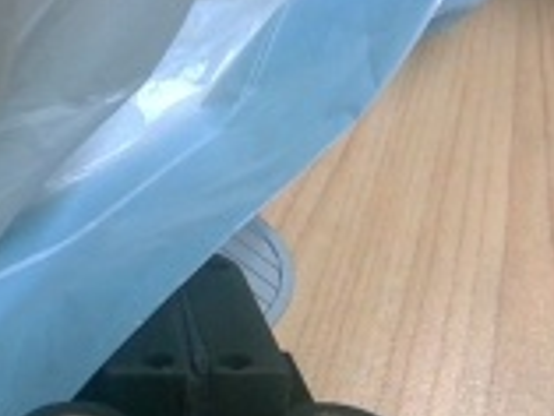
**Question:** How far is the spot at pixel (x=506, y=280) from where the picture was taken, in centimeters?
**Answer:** 15.3 cm

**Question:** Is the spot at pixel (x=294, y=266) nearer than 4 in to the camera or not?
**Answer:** No

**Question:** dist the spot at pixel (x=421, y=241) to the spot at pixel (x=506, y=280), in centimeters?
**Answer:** 1.6 cm

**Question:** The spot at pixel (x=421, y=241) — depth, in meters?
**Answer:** 0.154 m

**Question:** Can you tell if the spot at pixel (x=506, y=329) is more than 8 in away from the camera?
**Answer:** No

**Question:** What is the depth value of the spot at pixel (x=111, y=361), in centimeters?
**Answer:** 7.5 cm

